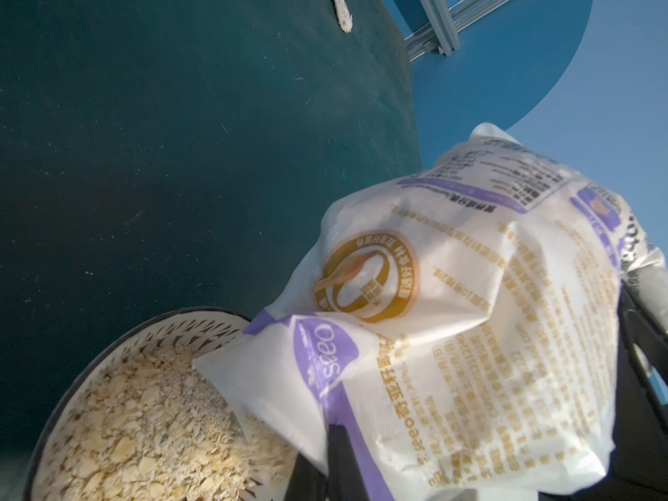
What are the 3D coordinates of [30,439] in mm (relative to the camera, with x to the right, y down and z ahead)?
(-132, 76, 113)

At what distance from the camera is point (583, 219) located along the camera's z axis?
0.117 meters

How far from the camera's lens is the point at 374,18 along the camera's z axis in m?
0.510

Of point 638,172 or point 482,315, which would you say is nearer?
point 482,315

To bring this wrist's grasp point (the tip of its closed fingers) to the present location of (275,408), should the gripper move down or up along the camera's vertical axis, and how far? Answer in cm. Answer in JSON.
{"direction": "up", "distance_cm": 1.8}

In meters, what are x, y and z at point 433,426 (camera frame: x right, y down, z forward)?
(0.032, 0.053, 0.086)

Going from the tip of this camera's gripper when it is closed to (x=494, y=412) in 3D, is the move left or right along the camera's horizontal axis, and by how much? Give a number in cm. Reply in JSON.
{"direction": "right", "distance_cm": 5.2}

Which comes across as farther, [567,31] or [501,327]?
[567,31]

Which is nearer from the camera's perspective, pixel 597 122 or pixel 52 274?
pixel 52 274

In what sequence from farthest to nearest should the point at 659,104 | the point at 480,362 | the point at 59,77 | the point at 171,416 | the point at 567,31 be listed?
1. the point at 567,31
2. the point at 659,104
3. the point at 59,77
4. the point at 171,416
5. the point at 480,362

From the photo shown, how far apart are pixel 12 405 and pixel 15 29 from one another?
0.159 m

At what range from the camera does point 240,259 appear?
21.4 centimetres

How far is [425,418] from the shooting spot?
0.087 m

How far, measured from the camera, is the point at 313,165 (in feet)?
1.006

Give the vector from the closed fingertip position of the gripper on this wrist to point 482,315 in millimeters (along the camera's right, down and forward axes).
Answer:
(51, -37, 1)

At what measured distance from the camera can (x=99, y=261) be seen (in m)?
0.144

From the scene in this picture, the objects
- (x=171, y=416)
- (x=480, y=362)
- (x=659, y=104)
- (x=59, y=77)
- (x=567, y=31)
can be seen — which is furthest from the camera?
(x=567, y=31)

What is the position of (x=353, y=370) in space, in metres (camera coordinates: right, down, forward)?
(0.006, 0.035, 0.085)

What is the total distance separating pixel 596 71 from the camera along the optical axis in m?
0.520

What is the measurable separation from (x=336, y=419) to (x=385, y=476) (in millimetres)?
22

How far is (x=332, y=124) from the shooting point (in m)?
0.350

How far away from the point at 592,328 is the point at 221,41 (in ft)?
0.943

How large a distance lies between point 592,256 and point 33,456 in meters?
0.244

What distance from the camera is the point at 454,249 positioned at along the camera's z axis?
100mm

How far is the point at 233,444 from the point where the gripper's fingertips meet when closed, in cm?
7.6

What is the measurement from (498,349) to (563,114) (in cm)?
63.9

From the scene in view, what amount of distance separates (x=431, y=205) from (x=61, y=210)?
0.173m
